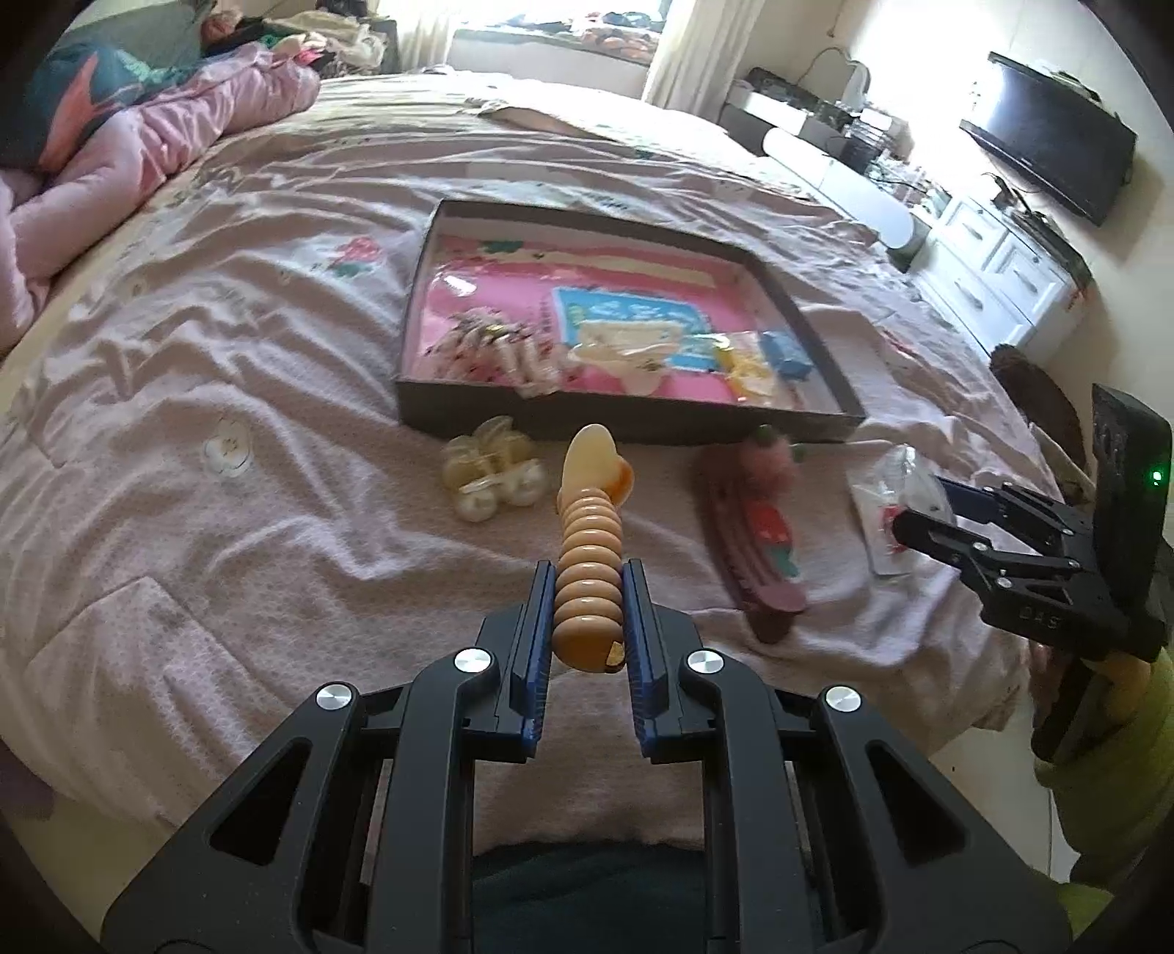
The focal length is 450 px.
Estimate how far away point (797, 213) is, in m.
0.682
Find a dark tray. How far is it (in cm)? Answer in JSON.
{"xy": [623, 425], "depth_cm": 23.4}
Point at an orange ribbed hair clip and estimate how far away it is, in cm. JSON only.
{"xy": [589, 558], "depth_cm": 11.7}
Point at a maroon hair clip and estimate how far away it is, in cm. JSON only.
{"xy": [748, 558], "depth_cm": 20.5}
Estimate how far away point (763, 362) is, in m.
0.310
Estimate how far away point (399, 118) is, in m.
0.636
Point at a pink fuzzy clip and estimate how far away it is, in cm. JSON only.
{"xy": [770, 455], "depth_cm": 23.6}
